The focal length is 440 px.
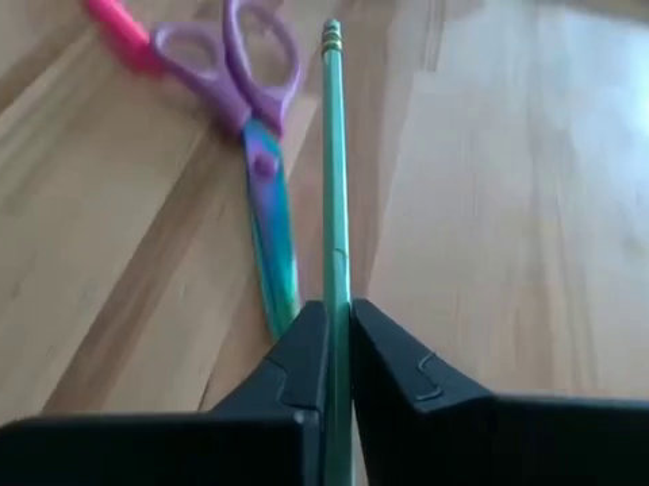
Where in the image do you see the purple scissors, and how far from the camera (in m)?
(256, 128), 0.196 m

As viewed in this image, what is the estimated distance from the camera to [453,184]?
0.684ft

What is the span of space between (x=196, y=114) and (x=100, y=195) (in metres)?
0.062

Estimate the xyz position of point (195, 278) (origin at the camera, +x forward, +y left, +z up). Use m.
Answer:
(0.159, 0.048, -0.013)

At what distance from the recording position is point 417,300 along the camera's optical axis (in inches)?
6.72

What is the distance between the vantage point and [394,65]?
0.254 meters

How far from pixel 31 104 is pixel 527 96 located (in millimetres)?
259

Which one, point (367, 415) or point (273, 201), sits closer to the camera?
point (367, 415)

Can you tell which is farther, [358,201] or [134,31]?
[134,31]

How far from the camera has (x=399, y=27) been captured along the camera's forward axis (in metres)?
0.278

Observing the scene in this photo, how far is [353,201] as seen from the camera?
0.631ft

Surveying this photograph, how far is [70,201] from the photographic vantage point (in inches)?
6.60

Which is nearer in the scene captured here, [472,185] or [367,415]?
[367,415]

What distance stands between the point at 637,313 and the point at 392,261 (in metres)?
0.101

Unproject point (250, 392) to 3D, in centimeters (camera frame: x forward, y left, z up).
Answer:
(6.3, 1.1, -2.2)

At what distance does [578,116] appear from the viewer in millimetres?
254

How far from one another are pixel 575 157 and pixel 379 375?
21.2 centimetres

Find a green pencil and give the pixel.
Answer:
(333, 161)

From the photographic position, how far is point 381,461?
0.073 m
